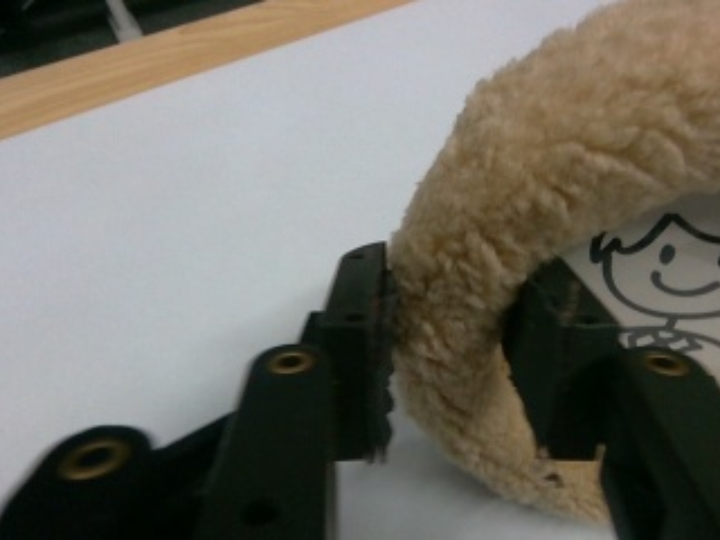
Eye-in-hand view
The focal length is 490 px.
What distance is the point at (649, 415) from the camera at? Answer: 6 centimetres
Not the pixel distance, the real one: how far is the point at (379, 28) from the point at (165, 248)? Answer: 18 centimetres
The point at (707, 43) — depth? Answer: 7 centimetres
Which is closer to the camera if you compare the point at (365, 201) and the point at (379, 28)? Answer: the point at (365, 201)
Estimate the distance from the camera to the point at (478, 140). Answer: 9 centimetres
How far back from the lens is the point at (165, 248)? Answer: 20 centimetres
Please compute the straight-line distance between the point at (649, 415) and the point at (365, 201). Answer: 16 centimetres
